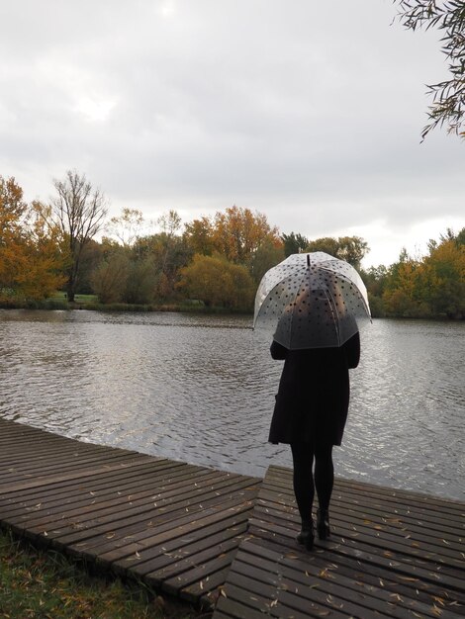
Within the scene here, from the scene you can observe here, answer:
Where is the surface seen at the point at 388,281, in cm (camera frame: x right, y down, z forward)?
(2139, -387, 7088)

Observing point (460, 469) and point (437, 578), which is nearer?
point (437, 578)

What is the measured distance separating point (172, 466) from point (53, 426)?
434cm

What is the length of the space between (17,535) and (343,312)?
315 centimetres

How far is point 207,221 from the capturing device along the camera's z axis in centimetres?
7131

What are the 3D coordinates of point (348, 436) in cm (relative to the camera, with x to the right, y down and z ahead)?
(229, 250, 1016)

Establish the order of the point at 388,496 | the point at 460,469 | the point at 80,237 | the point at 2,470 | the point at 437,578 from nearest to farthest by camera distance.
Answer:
the point at 437,578
the point at 388,496
the point at 2,470
the point at 460,469
the point at 80,237

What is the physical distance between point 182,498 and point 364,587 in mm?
2291

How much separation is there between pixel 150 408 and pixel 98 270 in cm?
4659

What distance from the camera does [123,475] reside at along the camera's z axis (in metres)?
5.85

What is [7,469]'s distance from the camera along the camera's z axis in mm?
5871

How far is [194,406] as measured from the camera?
1222 cm

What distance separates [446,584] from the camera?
315 centimetres

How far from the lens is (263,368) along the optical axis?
1870cm

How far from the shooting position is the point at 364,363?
20.6 metres

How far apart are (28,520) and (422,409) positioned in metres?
10.5

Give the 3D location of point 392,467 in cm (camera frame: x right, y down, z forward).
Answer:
(262, 259, 846)

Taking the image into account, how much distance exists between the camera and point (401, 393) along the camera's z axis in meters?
14.6

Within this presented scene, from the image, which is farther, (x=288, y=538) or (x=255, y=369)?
(x=255, y=369)

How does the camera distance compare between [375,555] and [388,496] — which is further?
[388,496]

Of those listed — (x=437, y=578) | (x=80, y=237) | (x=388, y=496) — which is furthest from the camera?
(x=80, y=237)

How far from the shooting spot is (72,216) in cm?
5956

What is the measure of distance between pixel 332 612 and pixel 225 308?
56802 millimetres
